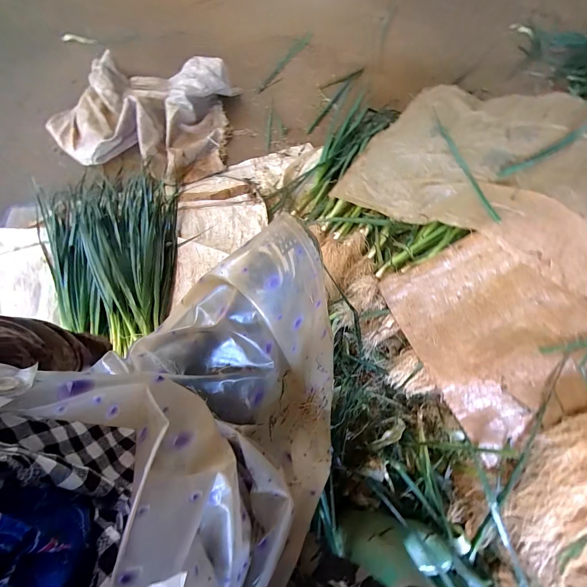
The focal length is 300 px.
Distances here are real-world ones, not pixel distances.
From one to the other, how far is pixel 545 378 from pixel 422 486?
1.078 ft

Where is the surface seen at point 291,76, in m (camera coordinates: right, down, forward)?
(-0.008, -0.838, 1.163)

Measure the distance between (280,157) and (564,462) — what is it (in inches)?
41.83

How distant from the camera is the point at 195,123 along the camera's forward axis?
105.5 centimetres

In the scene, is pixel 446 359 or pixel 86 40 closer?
pixel 446 359

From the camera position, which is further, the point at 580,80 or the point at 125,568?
the point at 580,80

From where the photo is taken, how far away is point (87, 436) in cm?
24.3

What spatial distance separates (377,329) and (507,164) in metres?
0.453

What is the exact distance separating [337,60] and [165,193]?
2.842 ft

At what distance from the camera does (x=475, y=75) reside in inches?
46.06

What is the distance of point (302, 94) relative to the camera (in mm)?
1132

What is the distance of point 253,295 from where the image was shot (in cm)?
41.3

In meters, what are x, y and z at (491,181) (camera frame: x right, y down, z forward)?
(0.425, -0.240, 0.643)

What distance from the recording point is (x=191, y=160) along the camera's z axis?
3.375 ft

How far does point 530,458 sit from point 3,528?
2.491ft

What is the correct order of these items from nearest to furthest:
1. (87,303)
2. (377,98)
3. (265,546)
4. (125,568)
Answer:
(125,568) → (265,546) → (87,303) → (377,98)

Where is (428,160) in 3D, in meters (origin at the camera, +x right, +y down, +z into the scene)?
(0.327, -0.322, 0.726)

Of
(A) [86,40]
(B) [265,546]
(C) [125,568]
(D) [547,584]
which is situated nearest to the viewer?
(C) [125,568]

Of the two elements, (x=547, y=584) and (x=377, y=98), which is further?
(x=377, y=98)

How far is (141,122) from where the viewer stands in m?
1.027

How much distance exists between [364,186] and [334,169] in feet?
0.612

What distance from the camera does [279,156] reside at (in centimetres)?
105.0

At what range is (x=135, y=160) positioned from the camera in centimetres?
103.7
